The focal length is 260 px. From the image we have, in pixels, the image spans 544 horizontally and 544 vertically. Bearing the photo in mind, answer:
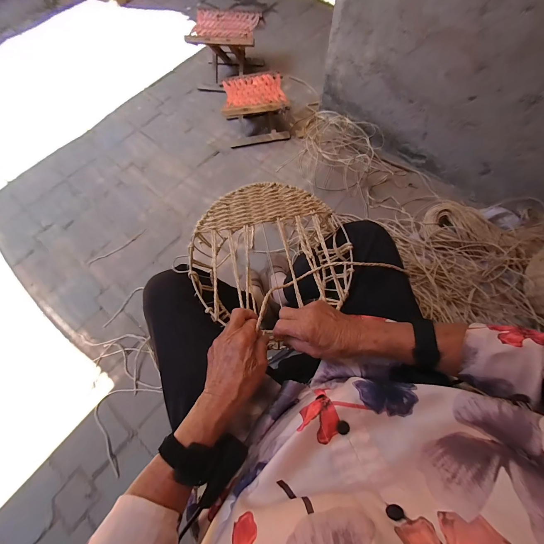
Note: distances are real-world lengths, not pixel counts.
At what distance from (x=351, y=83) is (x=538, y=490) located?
4.346 feet

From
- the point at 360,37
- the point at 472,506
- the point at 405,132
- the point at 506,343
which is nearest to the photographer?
the point at 472,506

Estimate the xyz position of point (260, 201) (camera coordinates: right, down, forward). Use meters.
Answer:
(-0.021, -0.131, 0.477)

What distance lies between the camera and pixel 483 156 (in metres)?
0.988

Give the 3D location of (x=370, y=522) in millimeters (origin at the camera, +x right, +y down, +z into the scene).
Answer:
(68, 171, 176)

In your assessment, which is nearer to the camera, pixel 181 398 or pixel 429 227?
pixel 181 398

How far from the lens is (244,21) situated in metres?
1.265

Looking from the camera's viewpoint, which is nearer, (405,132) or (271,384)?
(271,384)

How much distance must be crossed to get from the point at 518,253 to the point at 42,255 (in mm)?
1825

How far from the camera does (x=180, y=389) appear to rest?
1.240 ft

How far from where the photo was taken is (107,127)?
1309 millimetres

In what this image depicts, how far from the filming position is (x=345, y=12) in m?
0.901

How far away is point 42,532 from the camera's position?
2.261 ft

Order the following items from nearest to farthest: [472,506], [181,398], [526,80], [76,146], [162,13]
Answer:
[472,506], [181,398], [526,80], [76,146], [162,13]

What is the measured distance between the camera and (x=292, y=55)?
159.1 cm

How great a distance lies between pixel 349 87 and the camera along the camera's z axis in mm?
1104

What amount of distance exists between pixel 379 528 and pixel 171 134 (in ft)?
5.010

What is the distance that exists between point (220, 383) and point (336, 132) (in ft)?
4.262

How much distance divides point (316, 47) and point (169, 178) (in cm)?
128.1

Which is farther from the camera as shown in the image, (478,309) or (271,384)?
(478,309)

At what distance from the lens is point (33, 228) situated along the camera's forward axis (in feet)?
3.519

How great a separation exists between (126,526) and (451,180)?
1415 mm

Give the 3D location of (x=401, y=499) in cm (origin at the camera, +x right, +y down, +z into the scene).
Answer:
(10.1, 17.6, 20.0)
